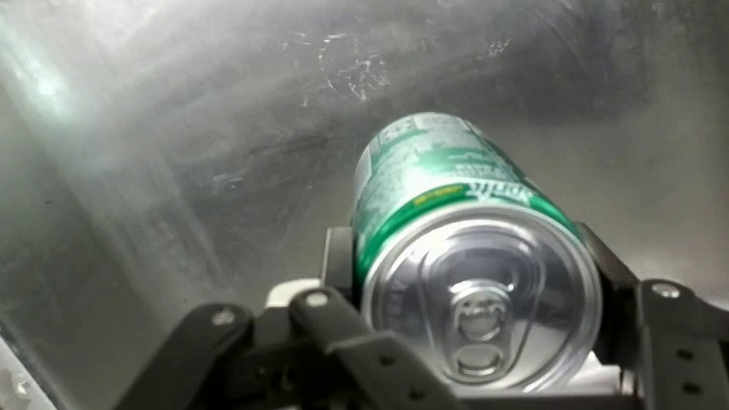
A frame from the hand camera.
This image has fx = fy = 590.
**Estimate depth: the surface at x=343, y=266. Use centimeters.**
~14.7 cm.

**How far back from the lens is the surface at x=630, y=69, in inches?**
~13.3 in.

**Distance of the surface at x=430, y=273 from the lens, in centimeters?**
~13.8 cm.

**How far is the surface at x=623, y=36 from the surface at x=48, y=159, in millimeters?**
~328 mm.

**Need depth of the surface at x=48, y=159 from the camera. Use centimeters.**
~32.7 cm.

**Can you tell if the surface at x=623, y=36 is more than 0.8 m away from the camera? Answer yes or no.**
No.

